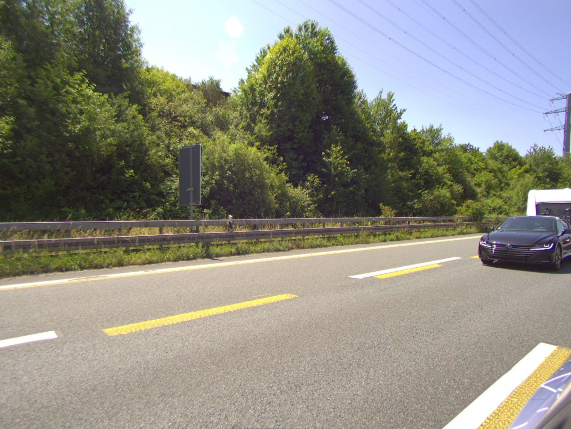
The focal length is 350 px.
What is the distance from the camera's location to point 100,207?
1384cm

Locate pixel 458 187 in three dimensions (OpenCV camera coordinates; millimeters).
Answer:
(16613, -2520, 35067)

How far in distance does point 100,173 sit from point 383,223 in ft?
48.4

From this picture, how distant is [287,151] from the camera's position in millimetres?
24961

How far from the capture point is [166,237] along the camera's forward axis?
35.7 feet

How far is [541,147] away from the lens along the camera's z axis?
78.0 m

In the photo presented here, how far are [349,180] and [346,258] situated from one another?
14.4 metres

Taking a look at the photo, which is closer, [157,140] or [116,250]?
[116,250]

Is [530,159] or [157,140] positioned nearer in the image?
[157,140]

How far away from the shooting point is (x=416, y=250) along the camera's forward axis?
14055 millimetres

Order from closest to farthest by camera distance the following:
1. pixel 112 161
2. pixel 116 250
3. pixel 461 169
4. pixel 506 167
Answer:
1. pixel 116 250
2. pixel 112 161
3. pixel 461 169
4. pixel 506 167

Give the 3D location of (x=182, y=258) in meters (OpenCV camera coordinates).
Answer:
(-3.17, 1.30, 10.75)

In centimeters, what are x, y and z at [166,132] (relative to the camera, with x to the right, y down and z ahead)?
(-629, -417, 1830)

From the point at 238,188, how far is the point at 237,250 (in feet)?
17.7

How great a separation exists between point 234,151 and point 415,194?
19.1 meters

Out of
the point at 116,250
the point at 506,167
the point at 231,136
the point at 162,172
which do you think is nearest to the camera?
the point at 116,250

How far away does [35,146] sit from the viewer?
12557 millimetres

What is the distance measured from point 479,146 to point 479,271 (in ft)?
169

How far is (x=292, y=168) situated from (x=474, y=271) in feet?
64.4

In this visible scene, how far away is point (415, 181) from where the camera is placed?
3180cm

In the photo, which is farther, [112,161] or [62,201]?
[112,161]

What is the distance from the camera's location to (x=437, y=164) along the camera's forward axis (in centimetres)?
3344

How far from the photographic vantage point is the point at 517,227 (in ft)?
40.0
